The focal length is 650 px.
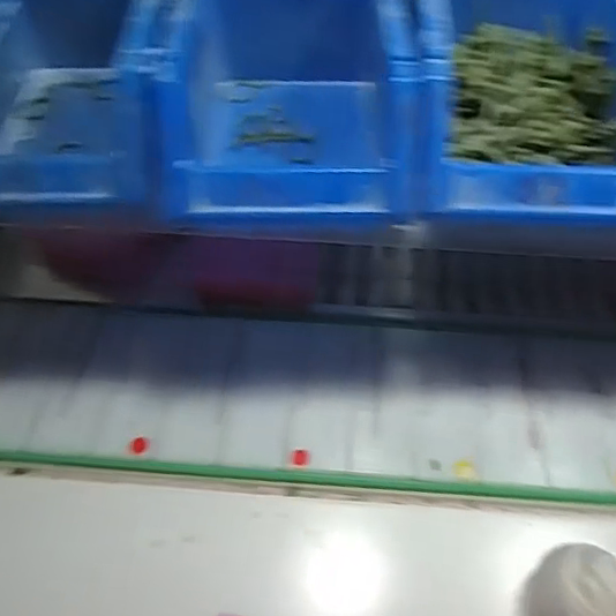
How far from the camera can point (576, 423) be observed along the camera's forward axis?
385 millimetres

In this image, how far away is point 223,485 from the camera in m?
0.375

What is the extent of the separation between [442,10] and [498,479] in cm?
25.8

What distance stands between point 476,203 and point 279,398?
0.173 meters

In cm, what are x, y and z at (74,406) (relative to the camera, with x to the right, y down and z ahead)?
(-14.3, 6.2, 40.4)

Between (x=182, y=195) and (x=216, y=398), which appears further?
(x=216, y=398)

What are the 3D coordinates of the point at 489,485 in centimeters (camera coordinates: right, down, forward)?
(10.5, 10.3, 36.4)

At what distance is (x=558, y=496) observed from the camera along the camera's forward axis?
361mm

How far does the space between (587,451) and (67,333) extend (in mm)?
340

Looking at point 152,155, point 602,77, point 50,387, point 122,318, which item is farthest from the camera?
point 122,318

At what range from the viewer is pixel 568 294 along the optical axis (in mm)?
477

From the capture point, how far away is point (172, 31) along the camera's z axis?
1.128 feet

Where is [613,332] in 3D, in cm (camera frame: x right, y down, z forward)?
(21.2, 1.8, 44.0)

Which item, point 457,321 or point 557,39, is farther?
point 457,321

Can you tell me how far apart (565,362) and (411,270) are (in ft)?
0.427

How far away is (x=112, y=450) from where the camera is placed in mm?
385

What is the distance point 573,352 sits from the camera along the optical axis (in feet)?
1.378

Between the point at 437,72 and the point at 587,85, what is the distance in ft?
0.357

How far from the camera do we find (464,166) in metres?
0.318

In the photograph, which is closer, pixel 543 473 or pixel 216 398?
pixel 543 473

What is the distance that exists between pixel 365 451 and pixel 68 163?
223 millimetres

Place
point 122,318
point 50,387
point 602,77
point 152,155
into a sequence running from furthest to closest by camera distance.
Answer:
point 122,318, point 50,387, point 602,77, point 152,155

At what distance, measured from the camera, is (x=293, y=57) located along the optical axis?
44.5cm
